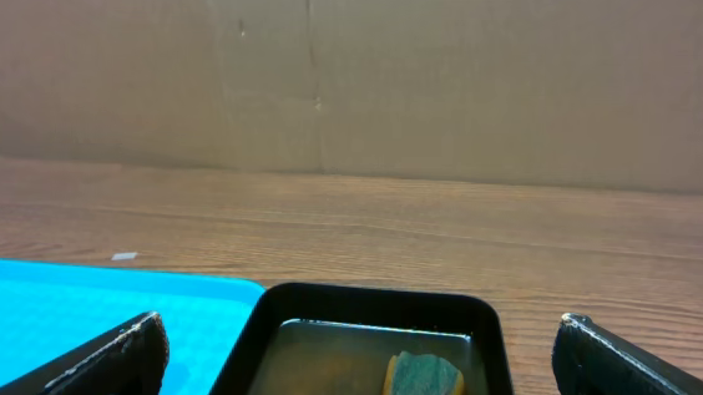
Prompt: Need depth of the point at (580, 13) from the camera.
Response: 0.478 metres

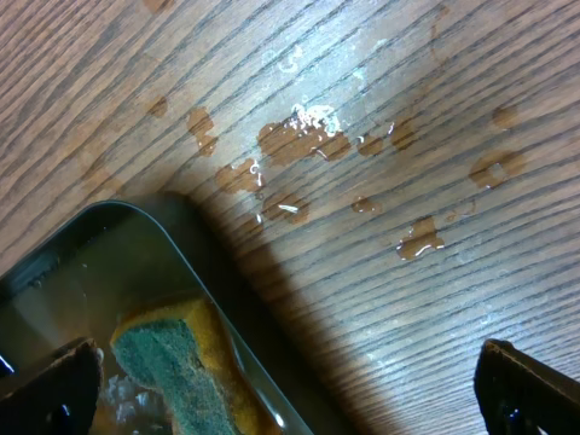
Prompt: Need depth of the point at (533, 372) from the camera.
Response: 0.074 metres

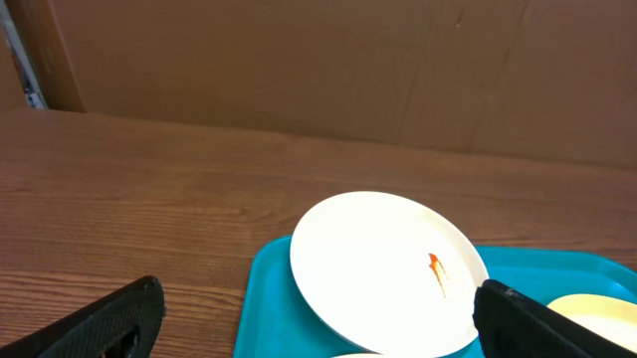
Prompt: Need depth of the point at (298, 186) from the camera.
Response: 0.454 metres

